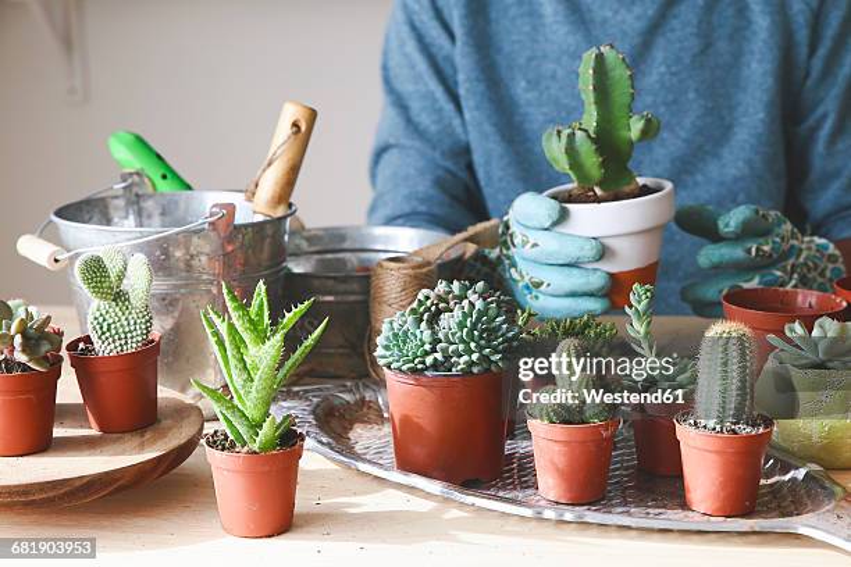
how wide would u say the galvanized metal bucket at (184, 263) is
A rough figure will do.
17 cm

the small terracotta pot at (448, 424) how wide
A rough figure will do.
8 cm

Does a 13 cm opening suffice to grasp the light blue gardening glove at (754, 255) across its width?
yes

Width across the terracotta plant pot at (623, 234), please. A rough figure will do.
9 cm

